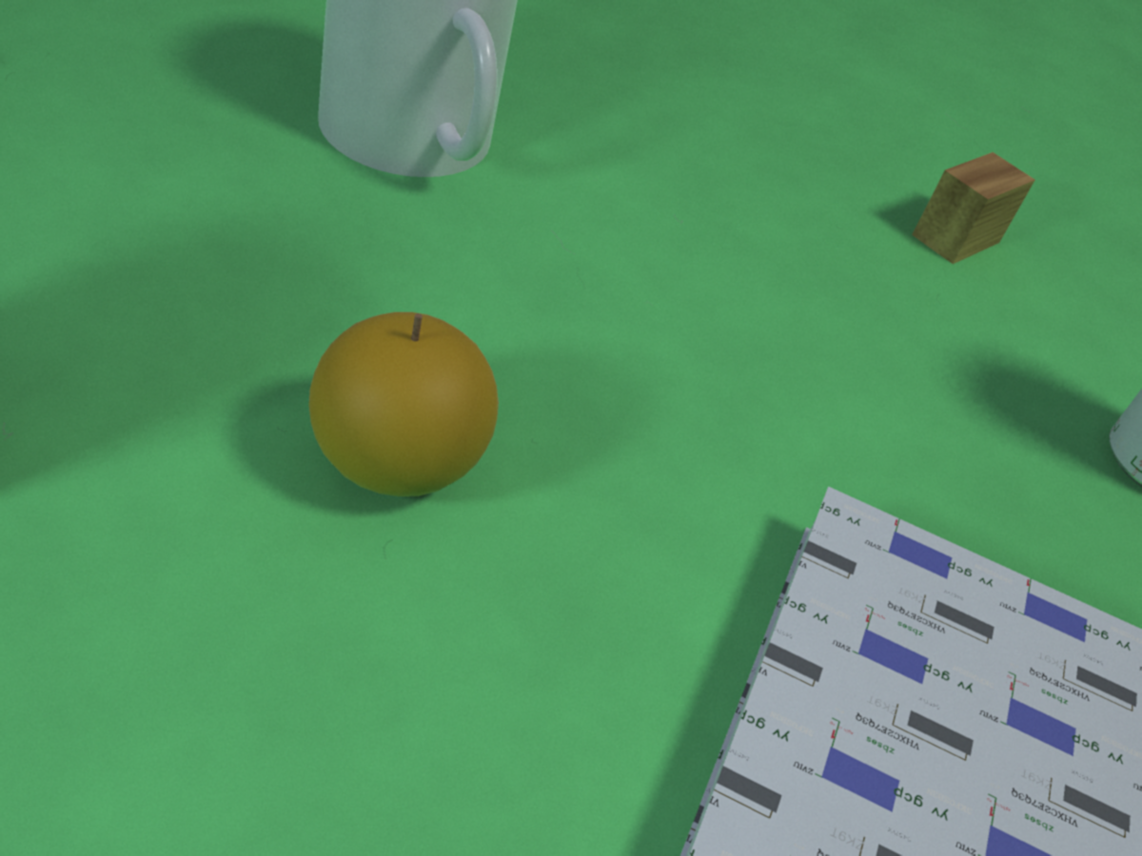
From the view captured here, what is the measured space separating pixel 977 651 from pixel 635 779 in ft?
0.416

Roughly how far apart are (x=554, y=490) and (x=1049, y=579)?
0.659 ft

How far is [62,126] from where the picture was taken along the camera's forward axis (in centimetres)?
53.5

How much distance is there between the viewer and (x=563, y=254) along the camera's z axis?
54.8 centimetres

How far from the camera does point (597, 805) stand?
349mm

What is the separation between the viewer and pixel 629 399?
48.4 cm

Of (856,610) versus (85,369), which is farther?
(85,369)

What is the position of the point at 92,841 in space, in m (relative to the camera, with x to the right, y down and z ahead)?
(-0.128, 0.111, 0.311)

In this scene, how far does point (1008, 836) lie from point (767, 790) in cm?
7.4

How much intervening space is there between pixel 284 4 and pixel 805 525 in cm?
43.4

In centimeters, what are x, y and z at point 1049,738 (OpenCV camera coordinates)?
(15.3, 10.0, 37.2)

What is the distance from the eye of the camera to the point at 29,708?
1.093ft

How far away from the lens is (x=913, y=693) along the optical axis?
0.373m

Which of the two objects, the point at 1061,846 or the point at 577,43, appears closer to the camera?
the point at 1061,846

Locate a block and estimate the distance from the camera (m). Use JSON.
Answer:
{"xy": [973, 206], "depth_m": 0.596}

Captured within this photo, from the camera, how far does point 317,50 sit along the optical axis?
2.079 feet

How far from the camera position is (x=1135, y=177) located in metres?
0.740

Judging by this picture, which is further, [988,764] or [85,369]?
[85,369]
